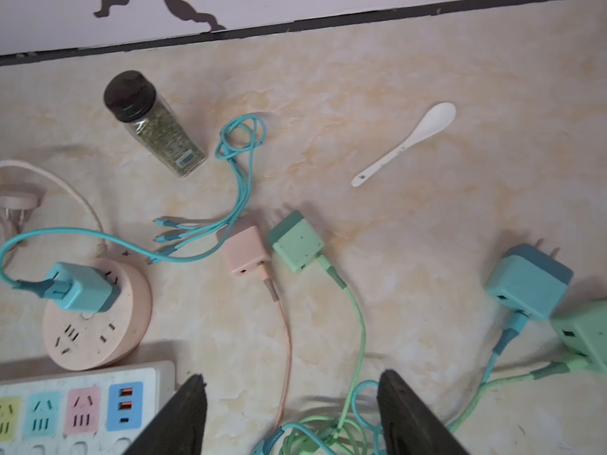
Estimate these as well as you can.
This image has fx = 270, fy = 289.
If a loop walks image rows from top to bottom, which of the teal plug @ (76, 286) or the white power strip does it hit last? the white power strip
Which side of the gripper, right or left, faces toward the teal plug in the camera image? left
